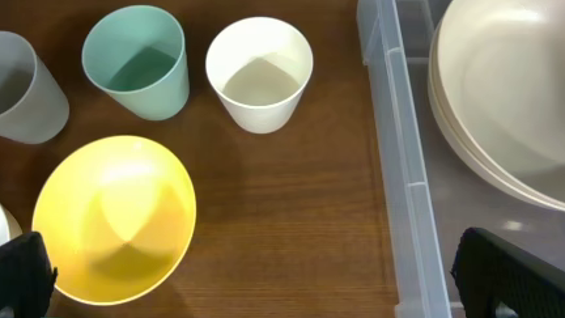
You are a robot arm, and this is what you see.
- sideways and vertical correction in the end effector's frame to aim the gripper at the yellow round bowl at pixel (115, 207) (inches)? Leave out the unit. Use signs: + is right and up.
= (-4.6, -6.3)
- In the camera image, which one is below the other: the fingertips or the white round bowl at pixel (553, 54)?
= the fingertips
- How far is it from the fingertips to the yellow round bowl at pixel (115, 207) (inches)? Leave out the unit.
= 11.2
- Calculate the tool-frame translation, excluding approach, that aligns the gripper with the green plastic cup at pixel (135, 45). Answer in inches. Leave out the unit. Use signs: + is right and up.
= (-4.2, -1.7)
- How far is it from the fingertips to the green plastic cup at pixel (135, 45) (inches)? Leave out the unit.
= 11.9
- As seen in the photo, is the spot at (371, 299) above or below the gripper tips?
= below
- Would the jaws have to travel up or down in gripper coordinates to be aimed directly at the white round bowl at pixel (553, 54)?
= down
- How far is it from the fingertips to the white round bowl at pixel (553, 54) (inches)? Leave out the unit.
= 15.1
